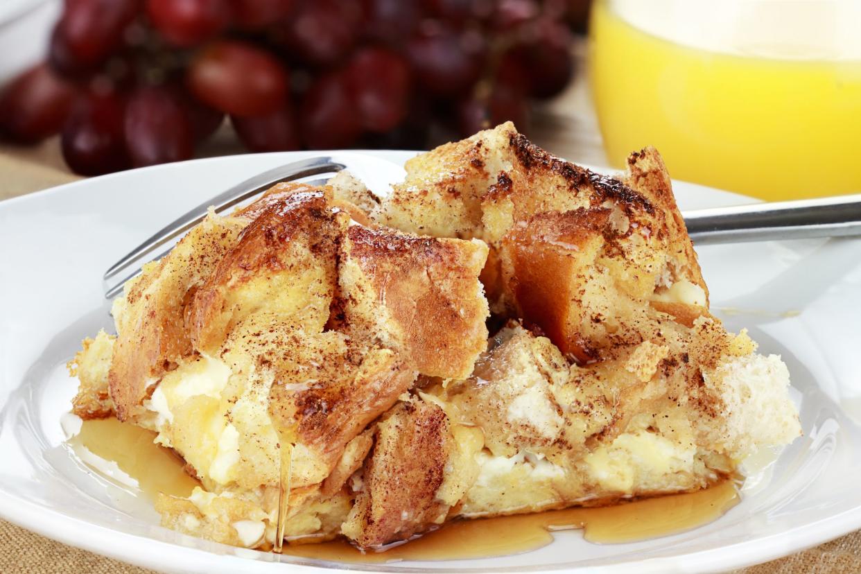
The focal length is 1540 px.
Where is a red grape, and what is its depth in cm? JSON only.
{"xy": [238, 78], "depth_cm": 35.4}
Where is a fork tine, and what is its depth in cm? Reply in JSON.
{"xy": [227, 204], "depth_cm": 28.5}
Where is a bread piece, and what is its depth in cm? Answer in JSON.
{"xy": [427, 351], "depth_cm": 22.2}
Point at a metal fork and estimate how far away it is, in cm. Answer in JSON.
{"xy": [245, 192], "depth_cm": 28.6}
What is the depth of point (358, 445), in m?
0.218
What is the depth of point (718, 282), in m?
0.292
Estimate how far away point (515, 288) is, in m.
0.237
